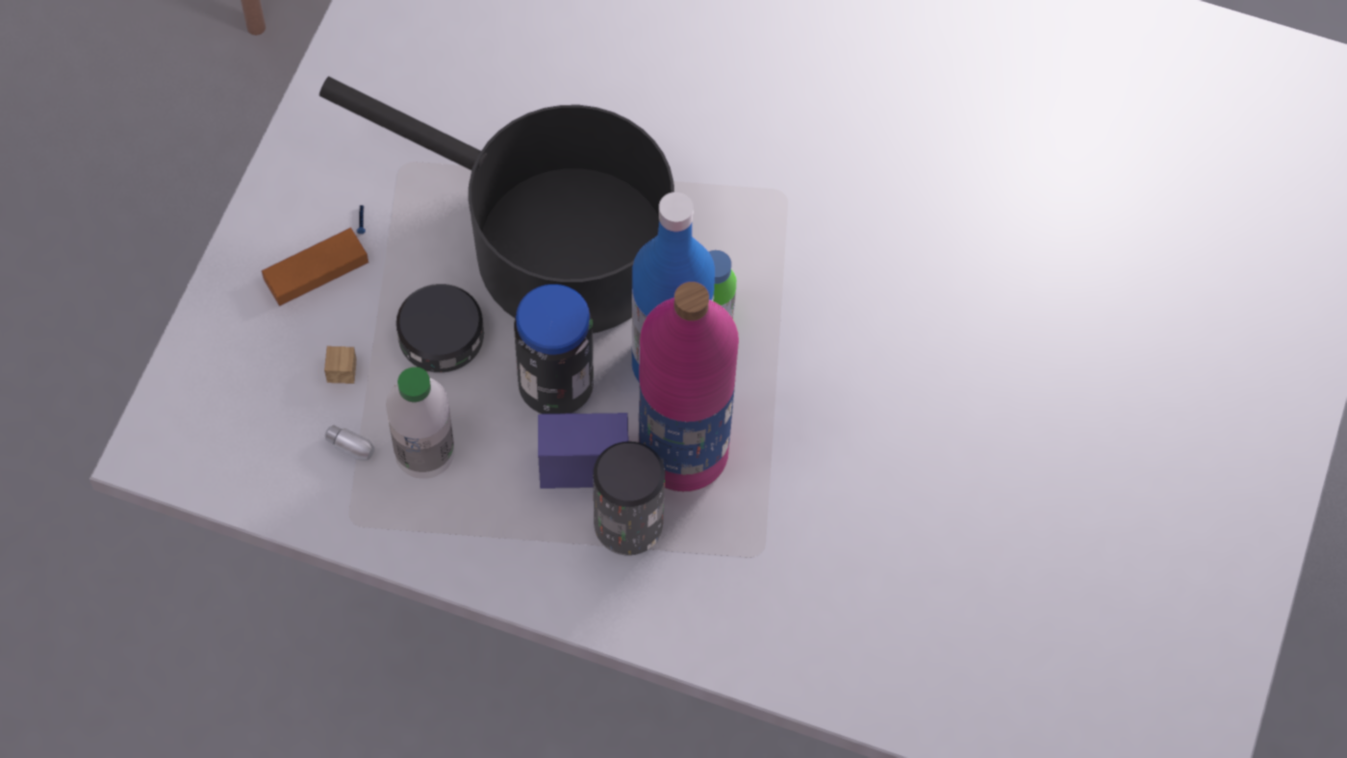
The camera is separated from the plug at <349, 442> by 249 centimetres.
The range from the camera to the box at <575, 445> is 244 centimetres.
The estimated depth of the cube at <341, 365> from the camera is 252 centimetres.
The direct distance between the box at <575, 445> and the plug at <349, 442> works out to 23 centimetres.
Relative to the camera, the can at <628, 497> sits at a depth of 236 centimetres.
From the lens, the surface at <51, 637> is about 340 centimetres away.
